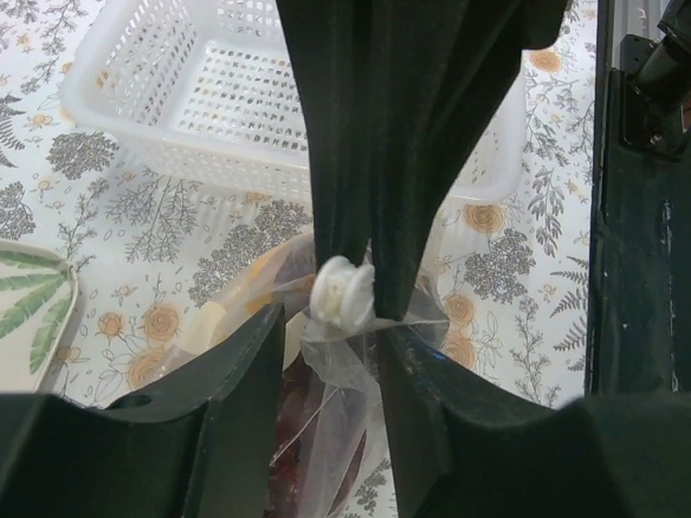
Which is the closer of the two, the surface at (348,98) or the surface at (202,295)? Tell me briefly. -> The closer one is the surface at (348,98).
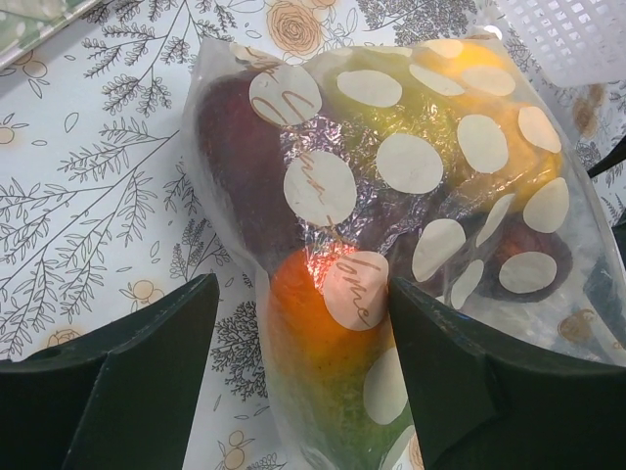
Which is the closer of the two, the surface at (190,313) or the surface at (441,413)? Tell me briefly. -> The closer one is the surface at (441,413).
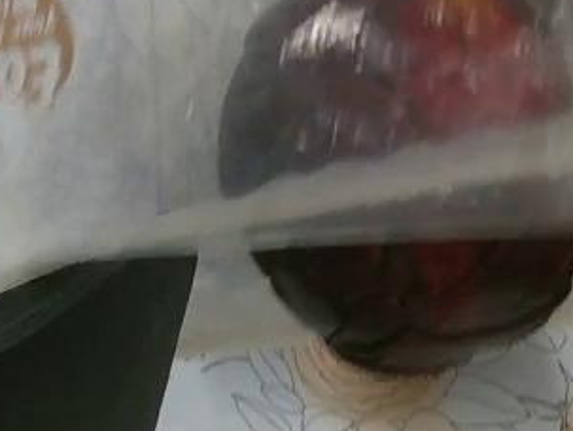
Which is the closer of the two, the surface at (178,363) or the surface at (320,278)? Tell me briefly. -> The closer one is the surface at (320,278).
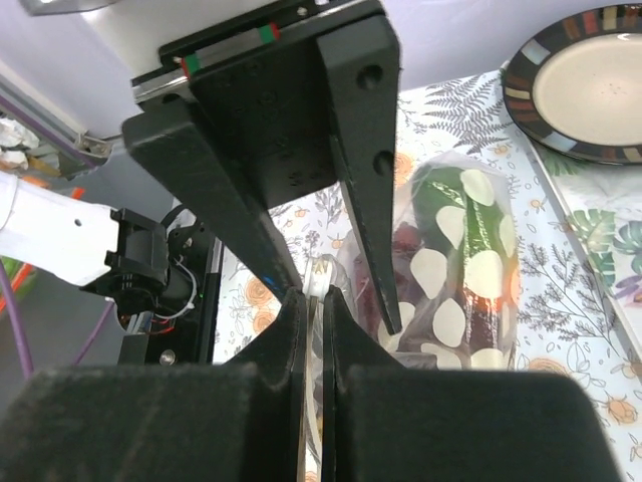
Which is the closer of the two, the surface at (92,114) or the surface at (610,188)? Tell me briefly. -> The closer one is the surface at (610,188).
